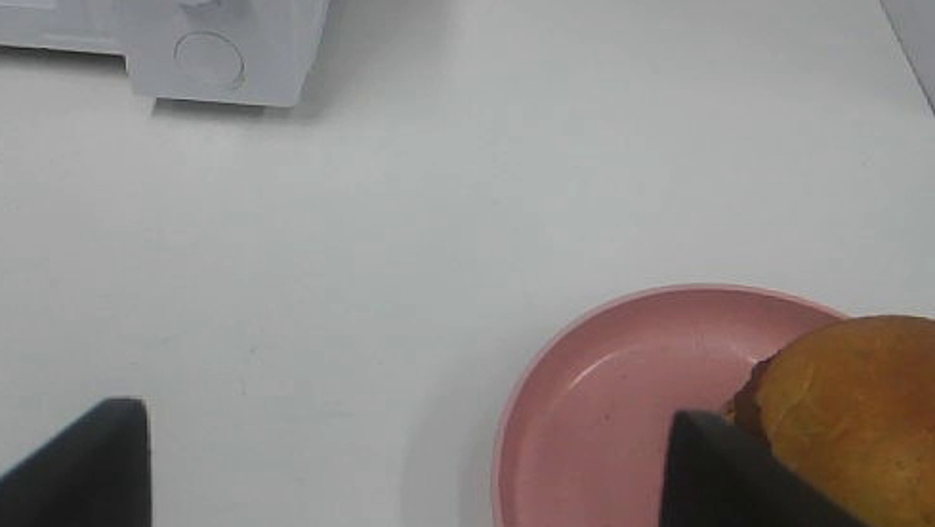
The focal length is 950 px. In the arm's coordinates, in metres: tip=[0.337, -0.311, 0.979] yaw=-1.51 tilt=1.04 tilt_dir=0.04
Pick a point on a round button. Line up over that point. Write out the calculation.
Round button: at (207, 56)
Where the gripper would land: below the image
Gap right in the image ≈ -0.094 m
Gap up in the image ≈ 0.331 m
Image right, in the arm's axes = (cos(yaw), sin(yaw)) = (cos(-1.51), sin(-1.51)) = (0.061, -0.998)
Image up, in the arm's axes = (-sin(yaw), cos(yaw)) = (0.998, 0.061)
Move = gap right × image right + gap up × image up = -0.094 × (0.061, -0.998) + 0.331 × (0.998, 0.061) = (0.325, 0.114) m
Goal = tip + move = (0.337, -0.311) + (0.325, 0.114) = (0.662, -0.197) m
Distance to move = √(0.325² + 0.114²) = 0.344 m
Lined up already (within 0.02 m)? 0.344 ≥ 0.02, so no
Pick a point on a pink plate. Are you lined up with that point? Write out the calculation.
Pink plate: at (579, 459)
Where the gripper would land: below the image
Gap right in the image ≈ 0.081 m
Gap up in the image ≈ 0.115 m
Image right, in the arm's axes = (cos(yaw), sin(yaw)) = (cos(-1.51), sin(-1.51)) = (0.061, -0.998)
Image up, in the arm's axes = (-sin(yaw), cos(yaw)) = (0.998, 0.061)
Move = gap right × image right + gap up × image up = 0.081 × (0.061, -0.998) + 0.115 × (0.998, 0.061) = (0.120, -0.074) m
Goal = tip + move = (0.337, -0.311) + (0.120, -0.074) = (0.457, -0.385) m
Distance to move = √(0.120² + (-0.074)²) = 0.141 m
Lined up (within 0.02 m)? 0.141 ≥ 0.02, so no
